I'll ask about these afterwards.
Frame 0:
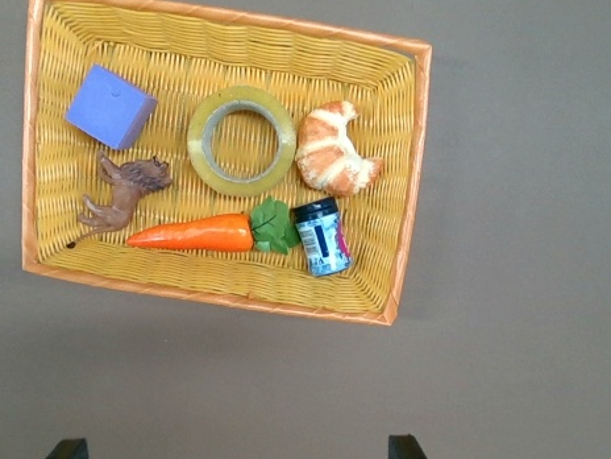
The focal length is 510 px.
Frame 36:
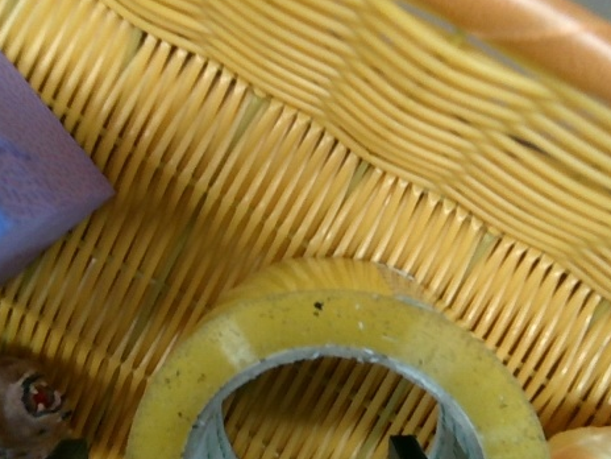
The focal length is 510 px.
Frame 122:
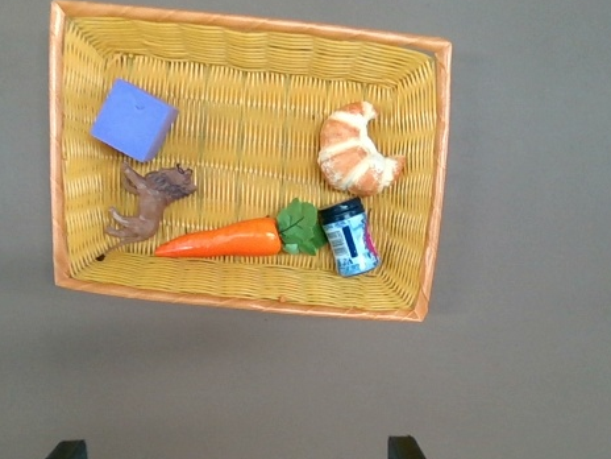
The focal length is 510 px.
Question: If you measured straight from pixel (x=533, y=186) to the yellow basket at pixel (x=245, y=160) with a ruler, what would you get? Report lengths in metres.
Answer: 0.331 metres

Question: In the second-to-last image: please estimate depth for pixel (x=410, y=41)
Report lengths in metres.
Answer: 0.114 metres

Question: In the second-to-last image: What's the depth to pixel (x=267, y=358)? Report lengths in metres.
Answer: 0.124 metres

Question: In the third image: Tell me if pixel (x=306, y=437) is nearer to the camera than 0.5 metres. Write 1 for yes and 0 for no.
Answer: 0

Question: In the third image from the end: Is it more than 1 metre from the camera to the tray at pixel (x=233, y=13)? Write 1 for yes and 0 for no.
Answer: 0

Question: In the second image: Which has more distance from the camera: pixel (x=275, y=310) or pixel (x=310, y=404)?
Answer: pixel (x=310, y=404)

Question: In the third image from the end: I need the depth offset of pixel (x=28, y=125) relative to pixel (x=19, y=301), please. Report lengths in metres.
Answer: -0.086 metres

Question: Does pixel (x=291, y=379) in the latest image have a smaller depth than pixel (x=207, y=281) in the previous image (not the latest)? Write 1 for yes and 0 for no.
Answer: 0

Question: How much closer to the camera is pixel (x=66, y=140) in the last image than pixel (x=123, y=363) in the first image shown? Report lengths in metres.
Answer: 0.084 metres

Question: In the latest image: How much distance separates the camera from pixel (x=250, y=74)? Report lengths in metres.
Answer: 0.566 metres

